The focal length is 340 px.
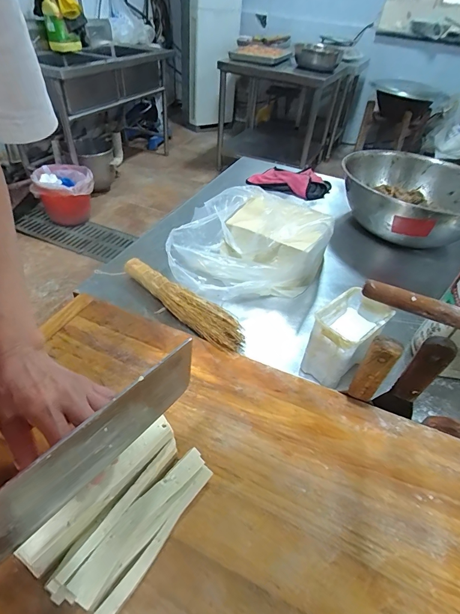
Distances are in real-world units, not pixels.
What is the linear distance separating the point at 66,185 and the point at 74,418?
2314 mm

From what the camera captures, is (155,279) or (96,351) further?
(155,279)

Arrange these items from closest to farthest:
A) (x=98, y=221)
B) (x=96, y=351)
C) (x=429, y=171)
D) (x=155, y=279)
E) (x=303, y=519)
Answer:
(x=303, y=519)
(x=96, y=351)
(x=155, y=279)
(x=429, y=171)
(x=98, y=221)

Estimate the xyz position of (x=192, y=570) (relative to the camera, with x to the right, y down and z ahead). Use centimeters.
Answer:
(-3.3, 23.0, 29.8)

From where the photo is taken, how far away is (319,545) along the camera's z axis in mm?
320

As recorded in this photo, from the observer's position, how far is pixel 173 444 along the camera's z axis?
353 millimetres

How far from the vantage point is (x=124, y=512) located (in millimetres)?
308

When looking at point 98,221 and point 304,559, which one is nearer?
point 304,559

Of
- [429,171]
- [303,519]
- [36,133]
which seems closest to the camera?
[36,133]

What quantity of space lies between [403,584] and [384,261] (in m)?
0.677

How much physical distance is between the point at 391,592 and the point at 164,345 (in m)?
0.354

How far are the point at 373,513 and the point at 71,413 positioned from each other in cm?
30.8

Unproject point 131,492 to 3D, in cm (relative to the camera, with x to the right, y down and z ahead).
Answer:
(-9.3, 17.4, 32.0)

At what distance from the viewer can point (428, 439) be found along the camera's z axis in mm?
404

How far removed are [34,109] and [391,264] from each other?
30.66 inches

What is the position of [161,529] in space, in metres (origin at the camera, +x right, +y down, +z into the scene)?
(-0.063, 0.204, 0.313)

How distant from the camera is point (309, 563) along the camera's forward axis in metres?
0.309

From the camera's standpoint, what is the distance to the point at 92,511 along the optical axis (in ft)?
0.981

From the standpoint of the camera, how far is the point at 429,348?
0.356m

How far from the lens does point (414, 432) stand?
1.349 feet

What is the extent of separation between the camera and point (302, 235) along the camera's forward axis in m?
0.608

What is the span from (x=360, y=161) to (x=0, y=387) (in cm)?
100.5

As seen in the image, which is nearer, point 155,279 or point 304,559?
point 304,559
